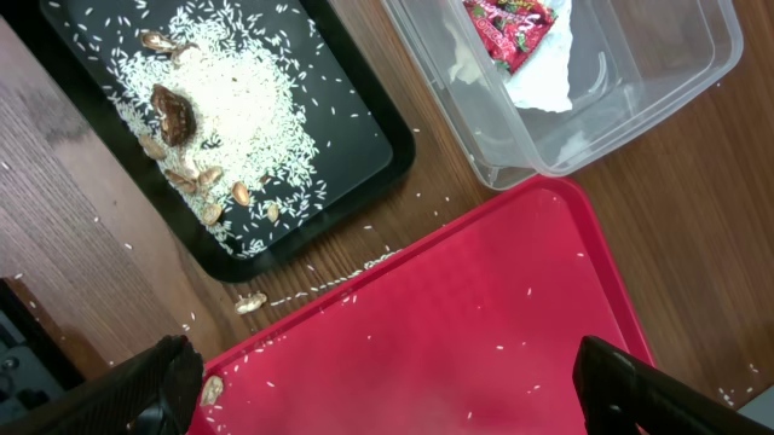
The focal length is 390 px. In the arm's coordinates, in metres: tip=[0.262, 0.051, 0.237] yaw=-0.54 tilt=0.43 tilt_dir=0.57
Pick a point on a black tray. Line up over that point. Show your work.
Black tray: at (360, 191)
Where the gripper would land: (328, 235)
Gap right in the image: about 0.028 m
Gap up in the image: about 0.039 m
Image right, in the arm's axes = (cos(yaw), sin(yaw)) = (cos(-0.54), sin(-0.54)) = (0.858, -0.514)
Image up, in the arm's axes = (-sin(yaw), cos(yaw)) = (0.514, 0.858)
Move = gap right * image right + gap up * image up = 0.028 * (0.858, -0.514) + 0.039 * (0.514, 0.858) = (0.044, 0.019) m
Goal = tip + move = (0.262, 0.051) + (0.044, 0.019) = (0.306, 0.070) m
Length of the move = sqrt(0.044^2 + 0.019^2) = 0.048 m
Lined up to begin with (within 0.02 m)? 0.048 >= 0.02, so no
